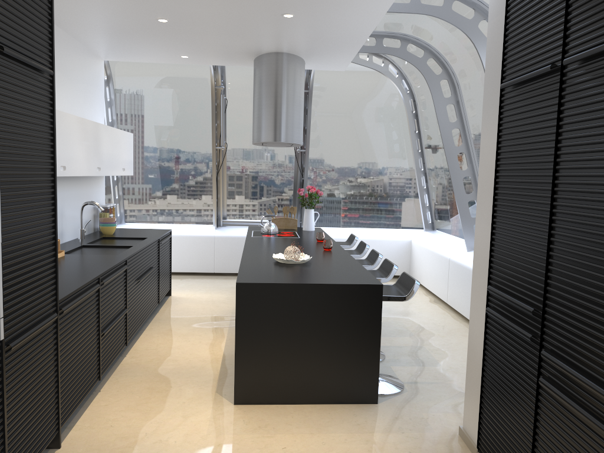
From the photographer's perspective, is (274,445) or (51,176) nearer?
(51,176)

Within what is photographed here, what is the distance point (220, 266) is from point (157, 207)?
1.41 meters

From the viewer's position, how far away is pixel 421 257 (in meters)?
7.64

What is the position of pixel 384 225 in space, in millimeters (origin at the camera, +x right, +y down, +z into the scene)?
(1362, -24, 8659)

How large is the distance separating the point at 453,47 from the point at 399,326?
121 inches

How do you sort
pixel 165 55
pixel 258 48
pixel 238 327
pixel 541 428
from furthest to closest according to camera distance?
pixel 165 55, pixel 258 48, pixel 238 327, pixel 541 428

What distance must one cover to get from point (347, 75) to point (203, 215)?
312cm

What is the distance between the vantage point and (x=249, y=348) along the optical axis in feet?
11.7

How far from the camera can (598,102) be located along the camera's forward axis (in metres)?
1.96

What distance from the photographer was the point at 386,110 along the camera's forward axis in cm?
795

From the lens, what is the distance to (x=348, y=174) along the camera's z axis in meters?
8.29

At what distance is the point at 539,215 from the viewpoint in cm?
237

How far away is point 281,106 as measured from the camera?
225 inches

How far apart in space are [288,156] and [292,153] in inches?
3.3

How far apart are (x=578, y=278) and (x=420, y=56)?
5.09 meters

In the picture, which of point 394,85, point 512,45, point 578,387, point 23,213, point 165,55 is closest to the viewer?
point 578,387

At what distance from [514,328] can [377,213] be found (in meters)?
6.09

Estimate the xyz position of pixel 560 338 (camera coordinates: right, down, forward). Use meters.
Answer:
(1.07, 0.47, 2.17)

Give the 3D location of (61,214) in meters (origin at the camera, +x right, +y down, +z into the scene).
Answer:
(-2.34, -0.11, 5.09)

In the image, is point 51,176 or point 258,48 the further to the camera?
point 258,48

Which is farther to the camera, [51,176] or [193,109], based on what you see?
[193,109]

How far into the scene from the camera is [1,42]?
2.22 metres

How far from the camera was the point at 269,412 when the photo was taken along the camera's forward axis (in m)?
3.50
